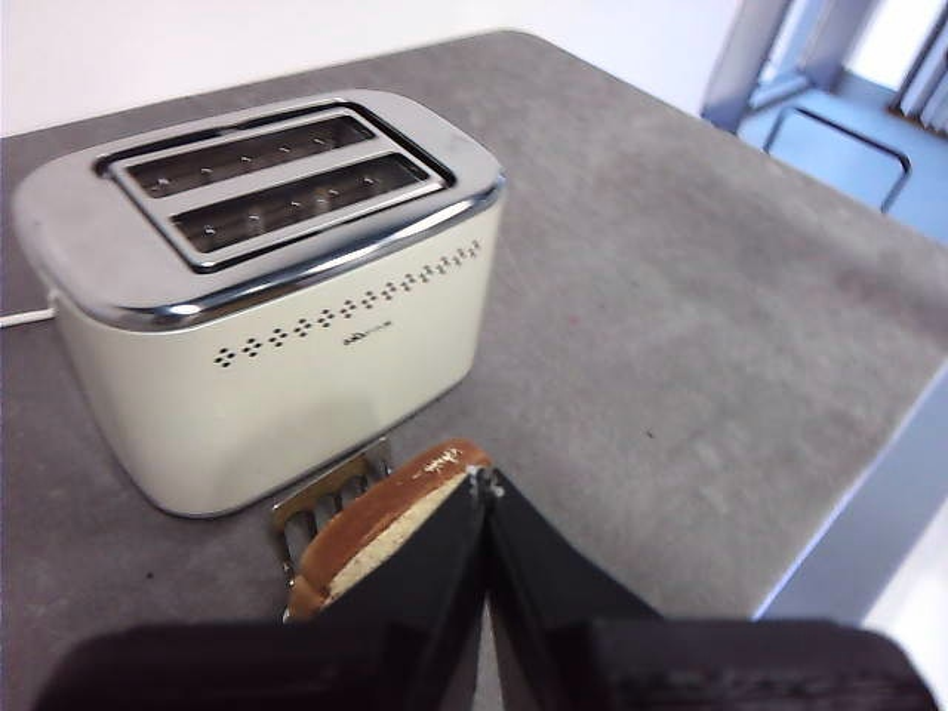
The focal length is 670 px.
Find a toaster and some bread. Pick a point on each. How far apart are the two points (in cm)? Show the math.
Toaster: at (264, 274), depth ≈ 31.0 cm
Bread: at (371, 529), depth ≈ 27.1 cm
Gap in the image plane ≈ 12.1 cm
Depth gap = 31.0 − 27.1 = 3.9 cm
Distance = √(gap in the image plane² + depth gap²) = √(12.1² + 3.9²) = 12.7 cm
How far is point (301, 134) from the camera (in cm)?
42.2
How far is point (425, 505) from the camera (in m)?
0.282
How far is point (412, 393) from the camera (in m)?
0.456
